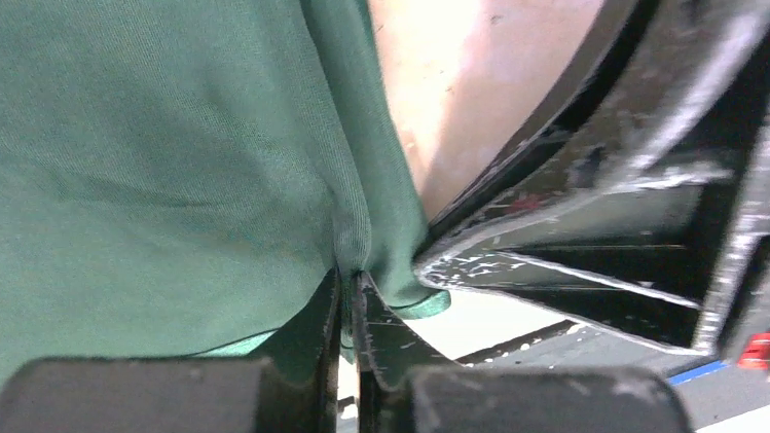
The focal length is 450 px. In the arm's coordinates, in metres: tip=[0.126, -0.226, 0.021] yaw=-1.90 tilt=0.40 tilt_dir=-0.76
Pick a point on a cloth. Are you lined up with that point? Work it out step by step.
Cloth: pixel (156, 167)
Where the gripper would land: (347, 281)
Error right in the image ~ -0.054 m
Error up in the image ~ 0.042 m
Image right, in the arm's axes = (cos(yaw), sin(yaw)) = (cos(-1.90), sin(-1.90)) = (-0.323, -0.946)
Image up, in the arm's axes = (-sin(yaw), cos(yaw)) = (0.946, -0.323)
Move = error right * image right + error up * image up = -0.054 * (-0.323, -0.946) + 0.042 * (0.946, -0.323) = (0.057, 0.038) m
Goal = tip + move = (0.126, -0.226) + (0.057, 0.038) = (0.183, -0.188) m
Length of the move = sqrt(0.057**2 + 0.038**2) = 0.069 m
Lined up (within 0.02 m)? 0.069 >= 0.02, so no
